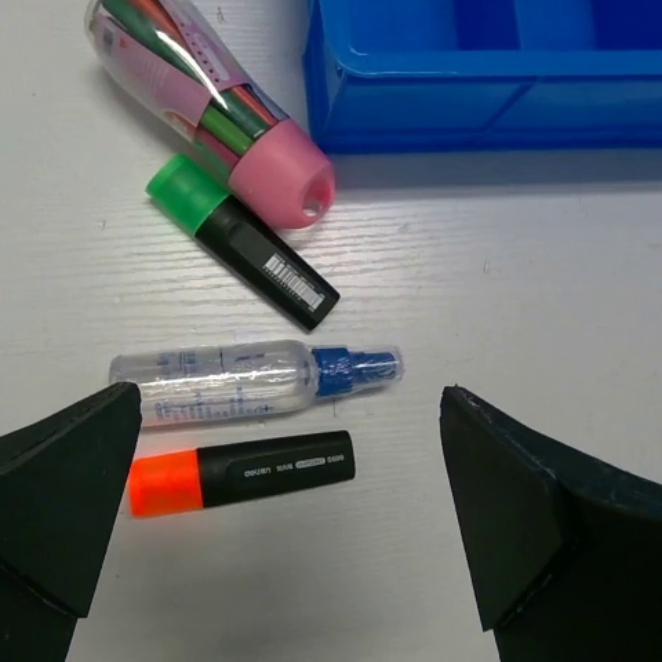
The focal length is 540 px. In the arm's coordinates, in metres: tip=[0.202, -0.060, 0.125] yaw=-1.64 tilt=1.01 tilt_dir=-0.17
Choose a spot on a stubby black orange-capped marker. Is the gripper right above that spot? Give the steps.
Stubby black orange-capped marker: at (211, 476)
Going straight down, the gripper lands at: (262, 398)
Offset right in the image ≈ -0.022 m
Offset up in the image ≈ -0.036 m
Image right, in the arm's axes = (cos(yaw), sin(yaw)) = (cos(-1.64), sin(-1.64)) = (-0.069, -0.998)
Image up, in the arm's axes = (-sin(yaw), cos(yaw)) = (0.998, -0.069)
Move = offset right × image right + offset up × image up = -0.022 × (-0.069, -0.998) + (-0.036) × (0.998, -0.069) = (-0.034, 0.024) m
New position = tip + move = (0.202, -0.060) + (-0.034, 0.024) = (0.168, -0.036) m
Distance to move = √((-0.034)² + 0.024²) = 0.042 m
Lined up (within 0.02 m)? 0.042 ≥ 0.02, so no
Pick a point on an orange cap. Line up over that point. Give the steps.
Orange cap: at (166, 482)
Going straight down, the gripper lands at: (262, 398)
Offset right in the image ≈ -0.041 m
Offset up in the image ≈ -0.038 m
Image right, in the arm's axes = (cos(yaw), sin(yaw)) = (cos(-1.64), sin(-1.64)) = (-0.069, -0.998)
Image up, in the arm's axes = (-sin(yaw), cos(yaw)) = (0.998, -0.069)
Move = offset right × image right + offset up × image up = -0.041 × (-0.069, -0.998) + (-0.038) × (0.998, -0.069) = (-0.035, 0.044) m
New position = tip + move = (0.202, -0.060) + (-0.035, 0.044) = (0.167, -0.016) m
Distance to move = √((-0.035)² + 0.044²) = 0.056 m
Lined up already (within 0.02 m)? 0.056 ≥ 0.02, so no
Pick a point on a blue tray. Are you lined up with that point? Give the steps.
Blue tray: at (404, 75)
Going straight down, the gripper lands at: (262, 398)
Offset right in the image ≈ 0.048 m
Offset up in the image ≈ 0.121 m
Image right, in the arm's axes = (cos(yaw), sin(yaw)) = (cos(-1.64), sin(-1.64)) = (-0.069, -0.998)
Image up, in the arm's axes = (-sin(yaw), cos(yaw)) = (0.998, -0.069)
Move = offset right × image right + offset up × image up = 0.048 × (-0.069, -0.998) + 0.121 × (0.998, -0.069) = (0.117, -0.056) m
New position = tip + move = (0.202, -0.060) + (0.117, -0.056) = (0.319, -0.116) m
Distance to move = √(0.117² + (-0.056)²) = 0.130 m
Lined up (within 0.02 m)? 0.130 ≥ 0.02, so no
